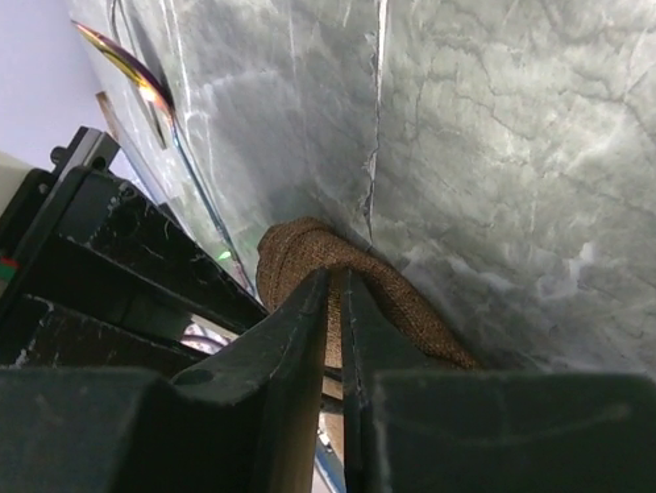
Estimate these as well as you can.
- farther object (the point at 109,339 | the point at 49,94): point at 49,94
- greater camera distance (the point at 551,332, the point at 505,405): point at 551,332
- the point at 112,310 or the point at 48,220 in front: point at 48,220
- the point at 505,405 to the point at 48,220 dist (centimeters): 14
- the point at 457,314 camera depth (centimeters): 13
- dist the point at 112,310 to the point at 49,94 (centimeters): 53
